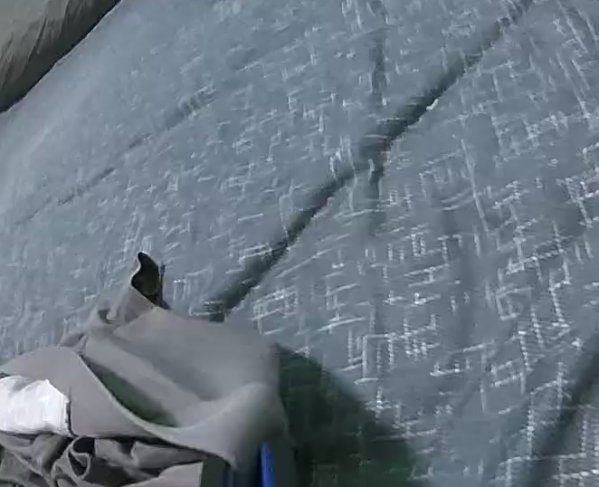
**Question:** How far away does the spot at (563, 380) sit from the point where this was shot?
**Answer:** 13.6 cm.

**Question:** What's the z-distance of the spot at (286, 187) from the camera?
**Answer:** It's 26.0 cm away.

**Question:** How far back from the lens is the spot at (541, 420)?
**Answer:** It's roughly 13.2 cm from the lens.

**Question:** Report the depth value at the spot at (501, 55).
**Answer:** It's about 22.3 cm away.

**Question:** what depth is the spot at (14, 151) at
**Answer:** Close to 79.6 cm.

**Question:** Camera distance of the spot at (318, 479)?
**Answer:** Estimated at 16.8 cm.

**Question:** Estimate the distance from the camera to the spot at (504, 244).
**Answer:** 17.6 cm.

